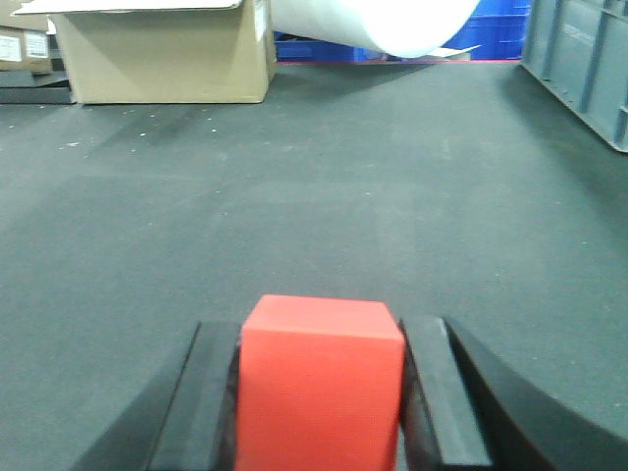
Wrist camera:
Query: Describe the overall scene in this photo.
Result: A bright red-orange block-like object is at the bottom of the view, between the dark fingers of a gripper, above a wide dark grey-green surface. Along the far edge are cardboard boxes, a large white rounded object and some blue items, with part of a grey-blue bin or frame at the right.
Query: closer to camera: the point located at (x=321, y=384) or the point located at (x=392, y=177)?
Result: Depth-wise, of the point located at (x=321, y=384) and the point located at (x=392, y=177), the nearer is the point located at (x=321, y=384).
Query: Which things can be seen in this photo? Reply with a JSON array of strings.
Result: ["red-orange block-like object", "dark gripper fingers", "dark grey-green surface", "cardboard boxes", "white rounded object", "blue items", "grey-blue bin or frame"]
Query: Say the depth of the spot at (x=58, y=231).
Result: The camera sees the spot at (x=58, y=231) at a depth of 27.6 inches.
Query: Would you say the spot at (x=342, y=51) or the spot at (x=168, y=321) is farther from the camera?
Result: In this photo, of the spot at (x=342, y=51) and the spot at (x=168, y=321), the more distant one is the spot at (x=342, y=51).
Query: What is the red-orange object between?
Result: The dark gripper fingers
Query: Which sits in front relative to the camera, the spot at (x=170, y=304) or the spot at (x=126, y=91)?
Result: When the spot at (x=170, y=304) and the spot at (x=126, y=91) are compared by distance to the camera, the closer is the spot at (x=170, y=304).
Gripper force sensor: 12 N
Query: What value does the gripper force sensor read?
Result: 12 N
